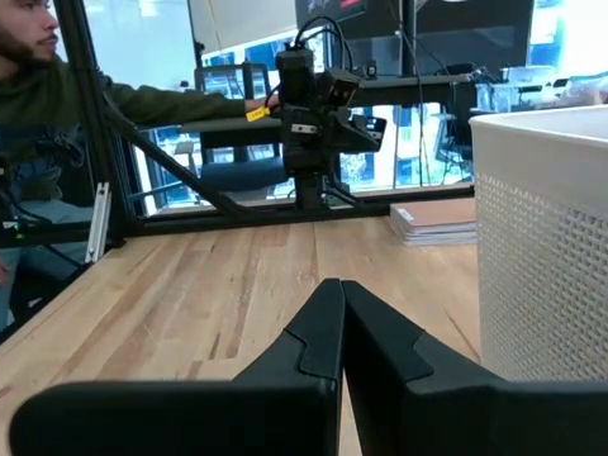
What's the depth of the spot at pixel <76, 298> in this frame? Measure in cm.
57.1 centimetres
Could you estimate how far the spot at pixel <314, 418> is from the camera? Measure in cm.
3.5 centimetres
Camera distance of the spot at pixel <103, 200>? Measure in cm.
76.1 centimetres
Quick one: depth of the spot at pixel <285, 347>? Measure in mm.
68 millimetres
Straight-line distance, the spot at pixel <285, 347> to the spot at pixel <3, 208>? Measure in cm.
97.7 centimetres
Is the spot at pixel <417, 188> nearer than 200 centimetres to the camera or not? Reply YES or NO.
YES
